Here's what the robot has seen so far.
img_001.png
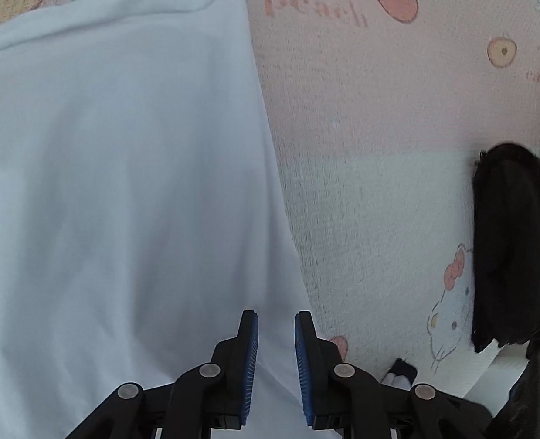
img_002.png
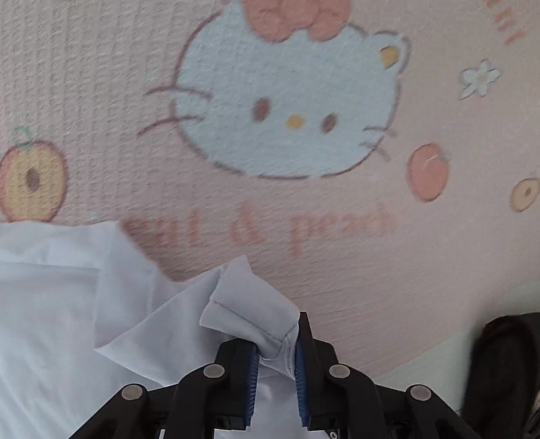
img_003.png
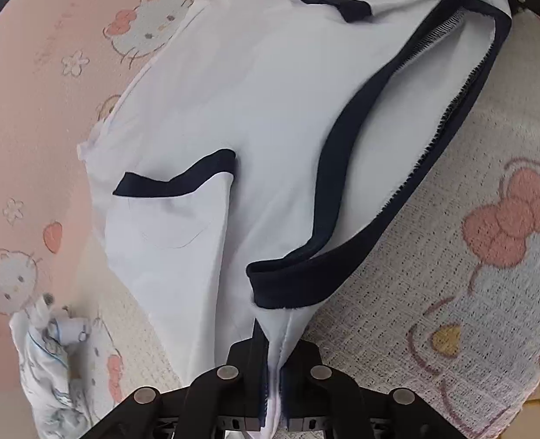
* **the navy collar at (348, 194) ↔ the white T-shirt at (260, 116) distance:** 0.08 m
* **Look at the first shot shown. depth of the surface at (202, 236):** 0.12 m
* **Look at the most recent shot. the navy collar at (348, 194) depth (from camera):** 0.11 m
